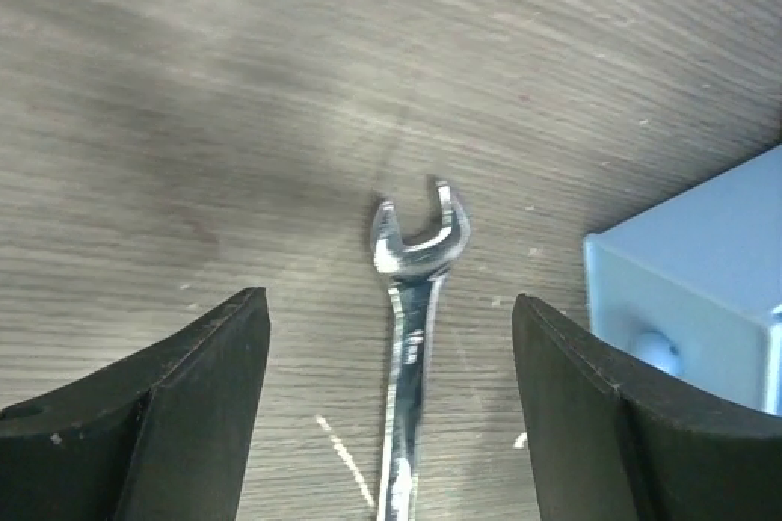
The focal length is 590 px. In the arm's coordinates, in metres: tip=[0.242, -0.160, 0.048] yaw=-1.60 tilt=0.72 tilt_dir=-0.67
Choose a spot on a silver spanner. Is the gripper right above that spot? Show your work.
Silver spanner: pixel (415, 271)
Going straight down, the gripper lands at: (336, 259)
Offset right in the image: about 0.026 m
Offset up in the image: about -0.008 m
Image right, in the arm's axes = (cos(yaw), sin(yaw)) = (cos(-1.60), sin(-1.60)) = (-0.029, -1.000)
Image up, in the arm's axes = (-sin(yaw), cos(yaw)) = (1.000, -0.029)
Move = offset right * image right + offset up * image up = 0.026 * (-0.029, -1.000) + (-0.008) * (1.000, -0.029) = (-0.009, -0.026) m
Target = tip + move = (0.242, -0.160) + (-0.009, -0.026) = (0.233, -0.186) m
Distance to move = sqrt((-0.009)^2 + (-0.026)^2) = 0.028 m
Lined up (within 0.02 m)? 0.028 >= 0.02, so no
